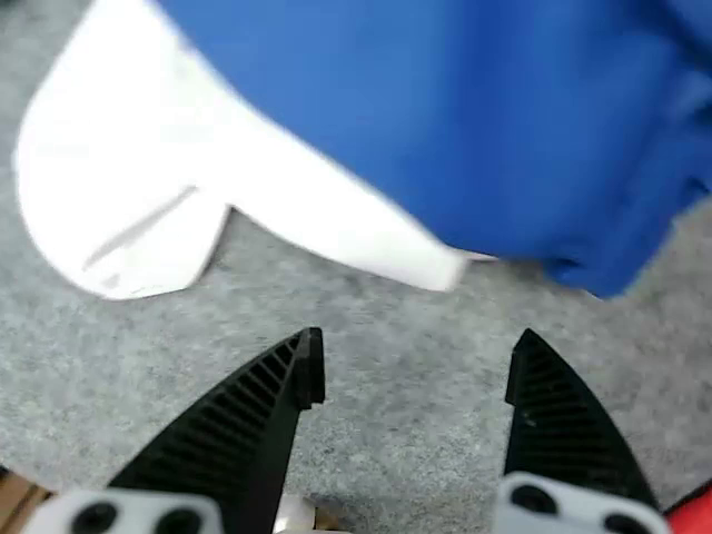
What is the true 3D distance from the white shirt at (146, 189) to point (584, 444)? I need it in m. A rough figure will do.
The distance is about 0.13 meters.
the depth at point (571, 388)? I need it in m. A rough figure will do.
The camera is 0.10 meters from point (571, 388).
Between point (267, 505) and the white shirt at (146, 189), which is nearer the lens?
Point (267, 505), I think.
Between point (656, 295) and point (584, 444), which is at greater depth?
Point (656, 295) sits farther back.
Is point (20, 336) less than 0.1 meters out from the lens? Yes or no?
No
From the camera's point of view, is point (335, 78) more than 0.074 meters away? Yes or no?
Yes
